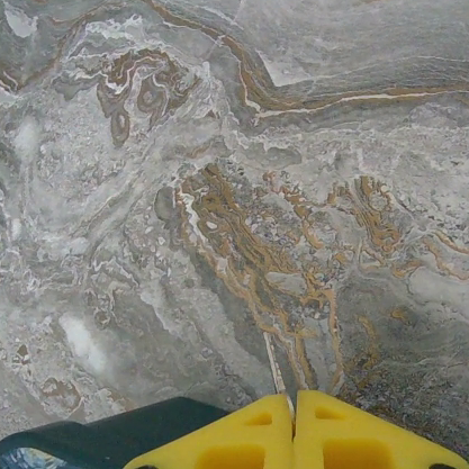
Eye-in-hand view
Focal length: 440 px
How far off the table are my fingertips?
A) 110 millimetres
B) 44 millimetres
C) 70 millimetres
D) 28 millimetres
C
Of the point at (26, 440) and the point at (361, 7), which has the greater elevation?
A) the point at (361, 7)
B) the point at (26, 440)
B
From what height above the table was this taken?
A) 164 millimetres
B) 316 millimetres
A
